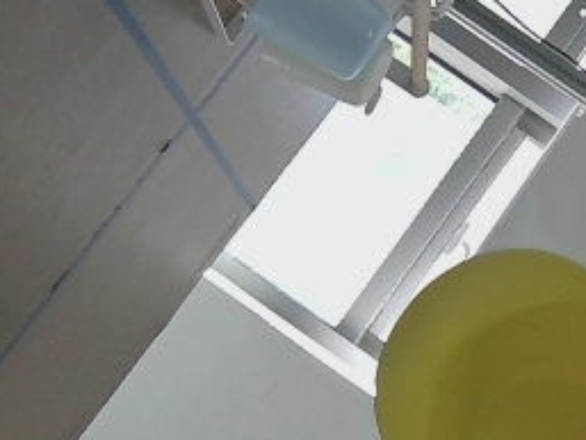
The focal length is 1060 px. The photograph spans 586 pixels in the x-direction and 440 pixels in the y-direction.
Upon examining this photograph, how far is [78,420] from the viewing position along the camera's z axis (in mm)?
1319

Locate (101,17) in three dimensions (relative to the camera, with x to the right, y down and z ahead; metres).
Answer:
(-0.129, -0.139, 0.766)

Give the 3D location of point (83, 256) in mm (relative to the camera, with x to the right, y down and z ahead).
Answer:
(-188, 34, 1009)

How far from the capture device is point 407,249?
2.75 metres

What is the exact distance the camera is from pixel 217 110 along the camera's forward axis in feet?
3.49

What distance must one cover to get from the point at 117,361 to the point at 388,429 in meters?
0.91

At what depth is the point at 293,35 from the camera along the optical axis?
2.393ft

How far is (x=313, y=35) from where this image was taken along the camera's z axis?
28.61 inches

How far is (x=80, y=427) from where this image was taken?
1349mm

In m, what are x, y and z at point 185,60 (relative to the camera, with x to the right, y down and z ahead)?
(-0.089, -0.135, 0.928)

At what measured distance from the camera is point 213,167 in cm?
115.8

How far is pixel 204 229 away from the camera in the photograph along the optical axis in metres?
1.27

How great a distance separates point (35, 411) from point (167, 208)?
0.840ft

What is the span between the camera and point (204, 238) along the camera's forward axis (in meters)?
1.29
